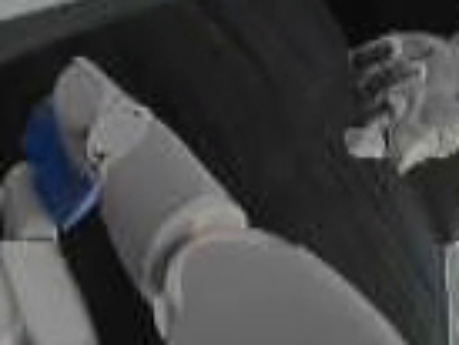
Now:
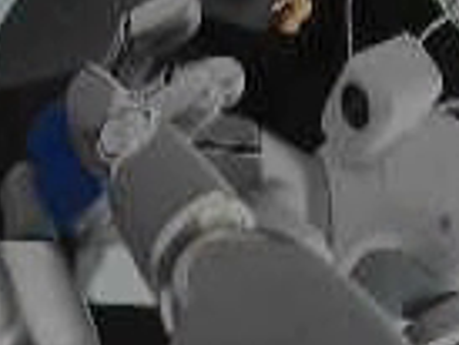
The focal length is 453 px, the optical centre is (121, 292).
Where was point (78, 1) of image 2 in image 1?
out of view
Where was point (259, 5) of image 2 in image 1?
out of view
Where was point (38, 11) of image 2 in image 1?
out of view
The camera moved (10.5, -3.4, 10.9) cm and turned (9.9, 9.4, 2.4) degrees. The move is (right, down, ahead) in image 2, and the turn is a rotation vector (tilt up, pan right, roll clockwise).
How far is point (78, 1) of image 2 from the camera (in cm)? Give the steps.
Same point in image 1: out of view, so can't triangulate
Depth by eye ≈ 36.3 cm
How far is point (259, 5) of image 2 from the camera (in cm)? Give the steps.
Same point in image 1: out of view, so can't triangulate
Depth by eye ≈ 136.4 cm
